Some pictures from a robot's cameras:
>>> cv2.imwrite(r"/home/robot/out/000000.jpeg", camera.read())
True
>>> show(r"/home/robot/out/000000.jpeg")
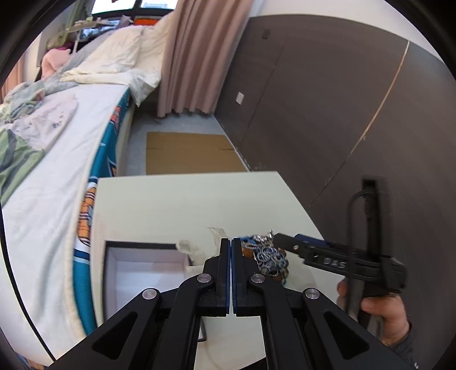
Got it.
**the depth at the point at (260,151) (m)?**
1.117

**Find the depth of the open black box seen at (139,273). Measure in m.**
0.201

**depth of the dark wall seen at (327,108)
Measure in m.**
0.638

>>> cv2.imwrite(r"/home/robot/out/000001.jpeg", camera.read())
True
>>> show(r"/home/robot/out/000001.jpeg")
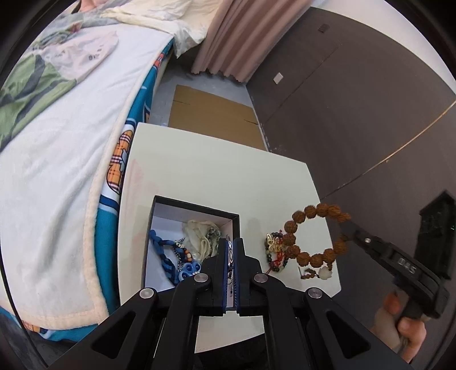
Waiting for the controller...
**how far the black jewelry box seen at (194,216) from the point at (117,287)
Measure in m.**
0.141

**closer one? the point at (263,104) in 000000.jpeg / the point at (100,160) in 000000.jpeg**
point at (100,160) in 000000.jpeg

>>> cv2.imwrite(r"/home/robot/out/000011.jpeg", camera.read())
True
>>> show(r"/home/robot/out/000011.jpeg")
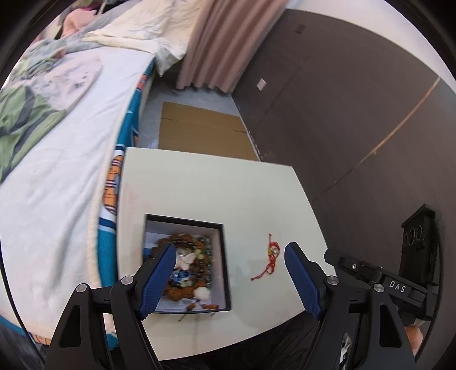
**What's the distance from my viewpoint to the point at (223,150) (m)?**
1.124

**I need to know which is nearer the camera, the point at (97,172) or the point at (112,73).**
point at (97,172)

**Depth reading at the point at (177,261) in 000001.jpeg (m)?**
0.207

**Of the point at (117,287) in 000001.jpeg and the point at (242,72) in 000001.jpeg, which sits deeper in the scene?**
point at (242,72) in 000001.jpeg

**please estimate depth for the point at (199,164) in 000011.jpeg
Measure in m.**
0.354

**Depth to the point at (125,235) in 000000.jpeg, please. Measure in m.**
0.231

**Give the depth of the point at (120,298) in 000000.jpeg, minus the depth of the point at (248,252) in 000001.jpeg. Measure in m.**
-0.100

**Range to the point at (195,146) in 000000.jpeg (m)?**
1.259

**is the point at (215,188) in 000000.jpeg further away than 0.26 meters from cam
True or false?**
True

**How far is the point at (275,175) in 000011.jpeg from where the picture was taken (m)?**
0.445

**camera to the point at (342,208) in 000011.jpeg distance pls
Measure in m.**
0.677

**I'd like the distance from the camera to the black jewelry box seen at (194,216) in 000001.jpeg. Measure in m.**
0.214

